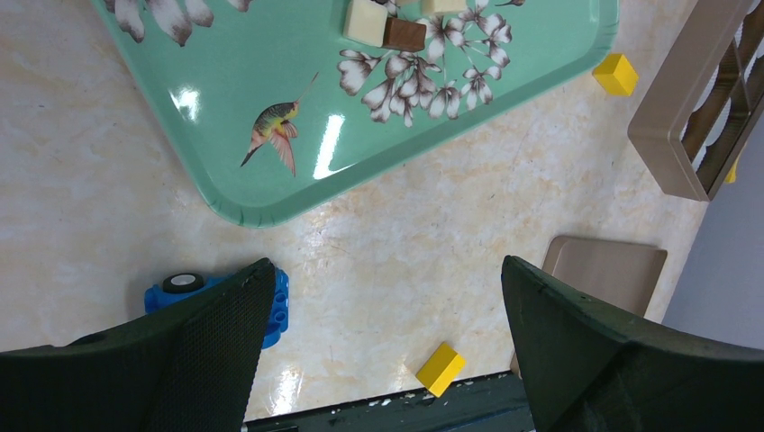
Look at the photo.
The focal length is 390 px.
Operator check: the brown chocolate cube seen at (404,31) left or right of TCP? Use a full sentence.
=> The side of the gripper that the brown chocolate cube seen at (404,31) is on is the right.
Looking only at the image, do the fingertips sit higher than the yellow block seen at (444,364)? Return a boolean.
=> True.
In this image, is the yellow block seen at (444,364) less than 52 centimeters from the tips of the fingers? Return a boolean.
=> true
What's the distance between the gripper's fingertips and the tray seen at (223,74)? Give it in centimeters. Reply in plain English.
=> Straight-line range from the fingertips to the tray seen at (223,74): 18.0 centimeters.
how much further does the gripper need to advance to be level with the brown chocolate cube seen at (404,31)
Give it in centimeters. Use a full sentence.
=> In the gripper's forward direction, the gap from the tips to the brown chocolate cube seen at (404,31) measures 20.6 centimeters.
